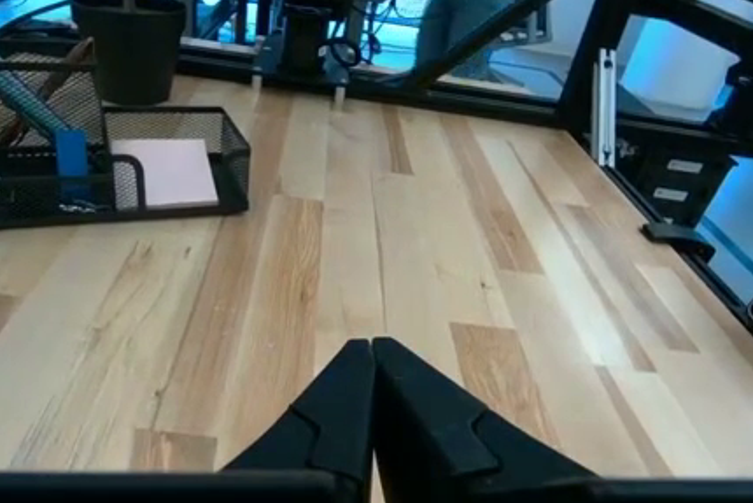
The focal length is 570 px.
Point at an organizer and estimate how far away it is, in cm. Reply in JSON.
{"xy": [9, 190], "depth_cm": 38.1}
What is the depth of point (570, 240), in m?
0.494
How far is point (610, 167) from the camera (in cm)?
66.1
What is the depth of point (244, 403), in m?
0.295
